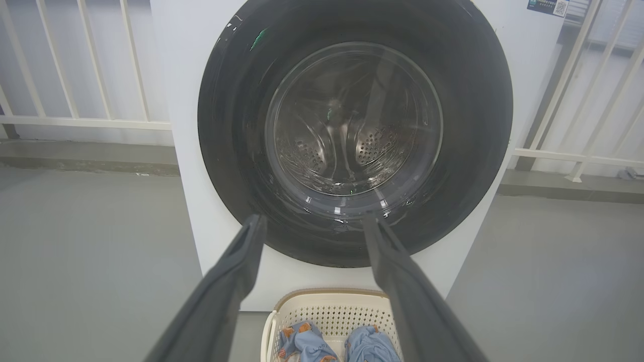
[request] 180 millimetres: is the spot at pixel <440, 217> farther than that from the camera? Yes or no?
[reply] yes
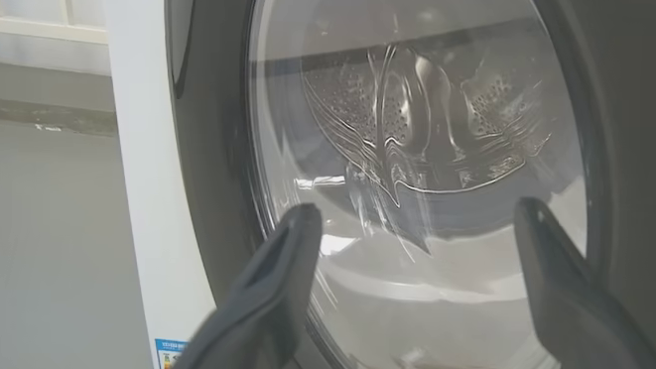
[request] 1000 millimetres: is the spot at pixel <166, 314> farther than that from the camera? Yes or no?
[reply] no
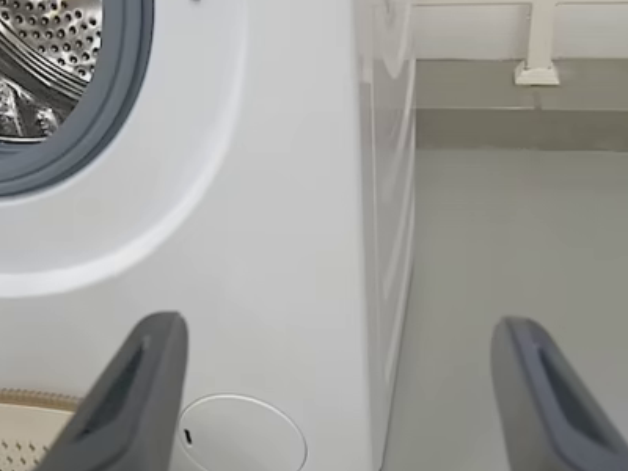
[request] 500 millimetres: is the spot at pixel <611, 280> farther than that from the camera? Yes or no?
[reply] yes
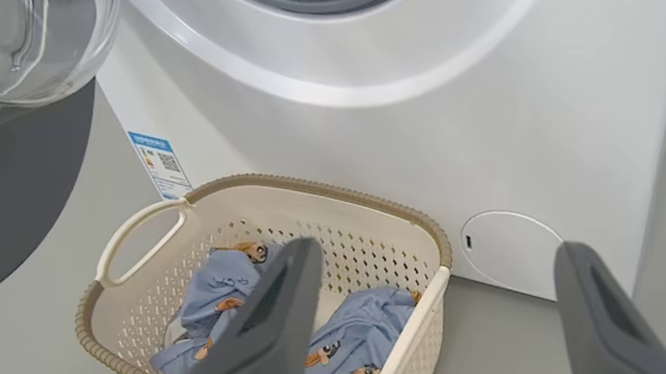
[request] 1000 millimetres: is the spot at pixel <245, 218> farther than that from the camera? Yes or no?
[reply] no
